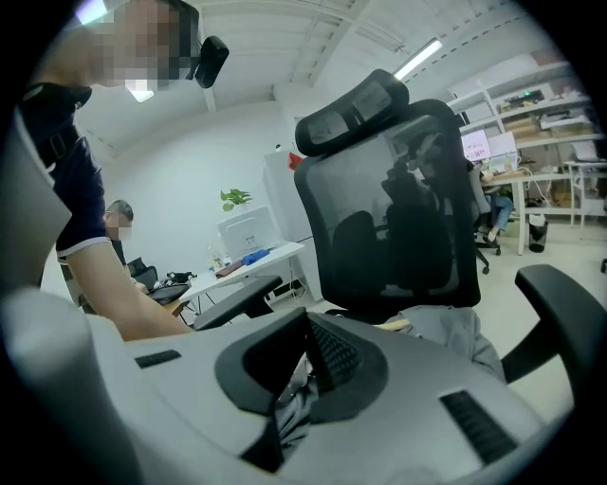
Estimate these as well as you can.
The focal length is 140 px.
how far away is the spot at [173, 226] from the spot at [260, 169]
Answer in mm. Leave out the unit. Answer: 1255
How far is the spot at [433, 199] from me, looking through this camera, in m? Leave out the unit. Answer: 0.246
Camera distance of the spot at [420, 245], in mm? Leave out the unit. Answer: 281
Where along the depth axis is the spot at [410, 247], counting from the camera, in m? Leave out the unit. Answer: 0.300
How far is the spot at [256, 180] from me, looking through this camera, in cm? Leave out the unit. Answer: 158.1
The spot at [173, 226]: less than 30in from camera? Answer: No
